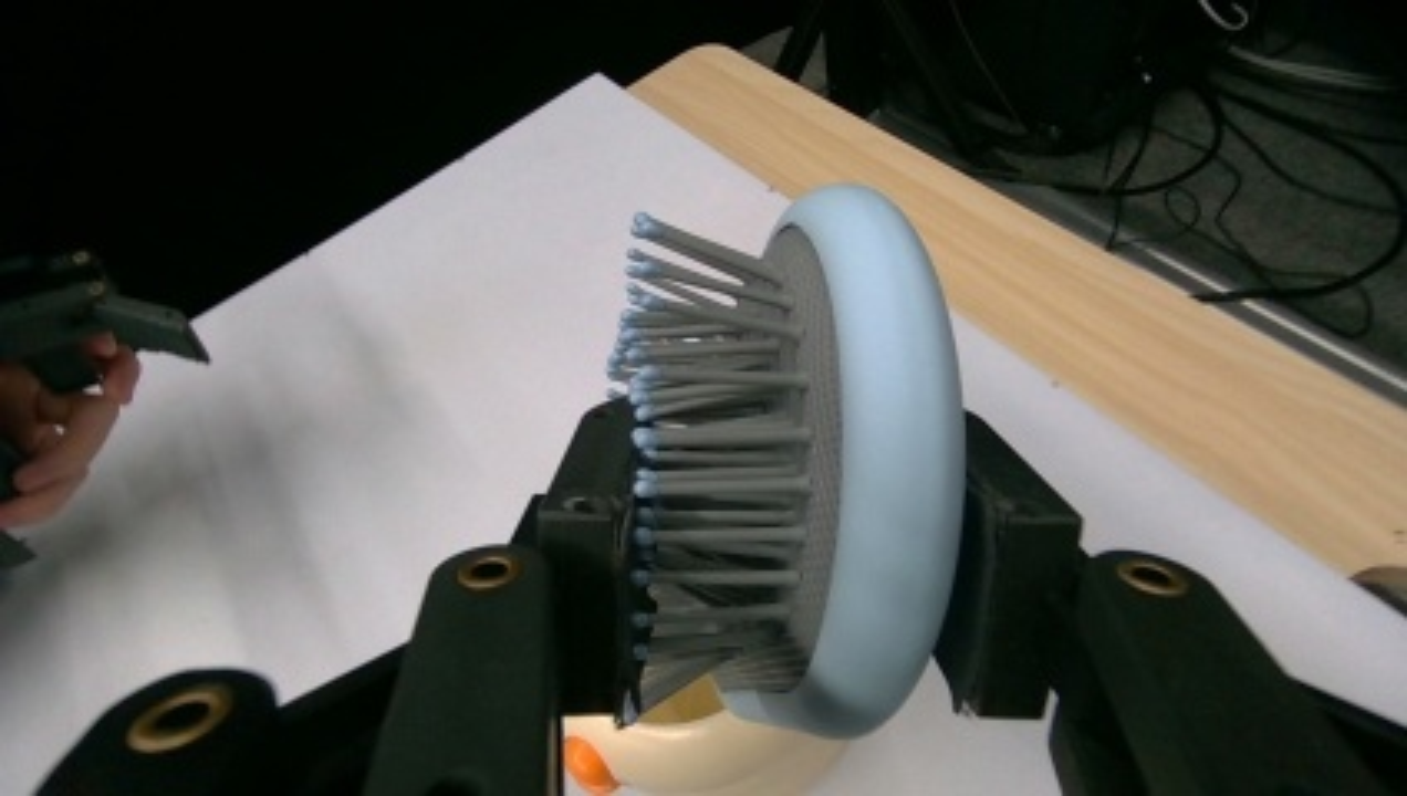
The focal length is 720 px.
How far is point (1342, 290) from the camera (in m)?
1.09
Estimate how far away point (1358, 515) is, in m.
0.29
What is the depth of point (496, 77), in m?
0.98
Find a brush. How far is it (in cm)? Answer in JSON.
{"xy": [784, 366], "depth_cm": 8.8}
